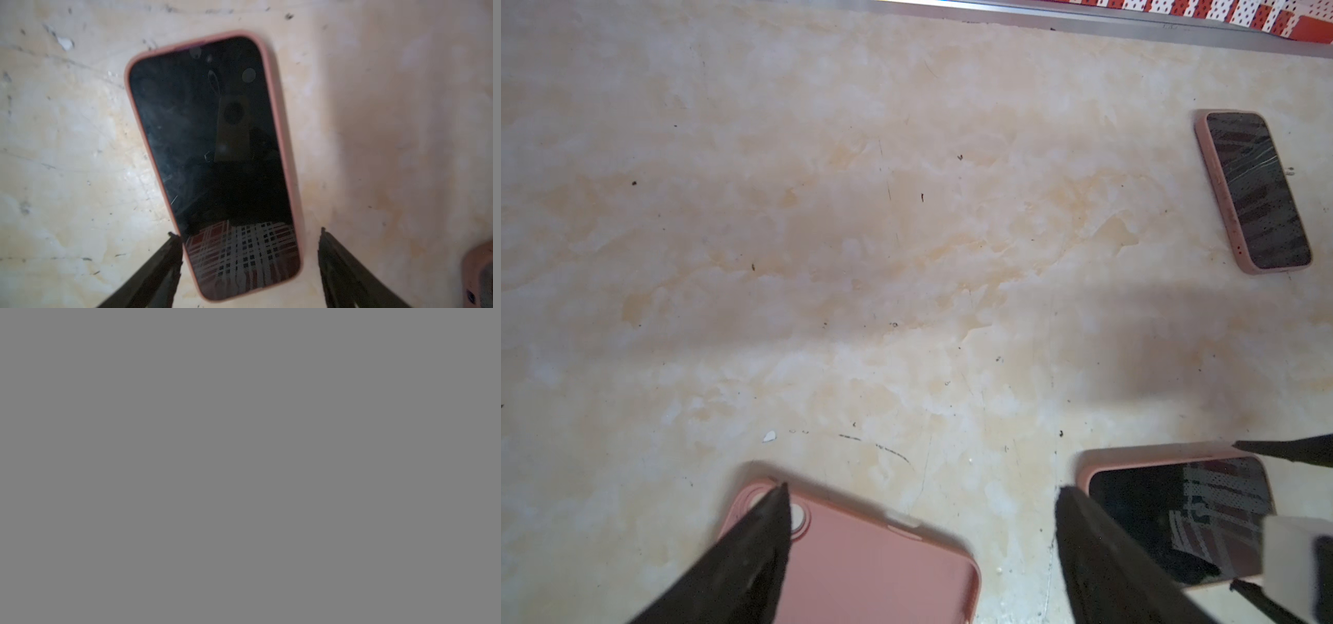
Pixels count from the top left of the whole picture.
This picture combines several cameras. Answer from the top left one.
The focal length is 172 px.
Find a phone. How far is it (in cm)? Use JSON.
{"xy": [213, 133], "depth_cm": 10.1}
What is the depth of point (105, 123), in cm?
9.9
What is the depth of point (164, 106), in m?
0.095
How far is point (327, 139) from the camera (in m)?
0.113
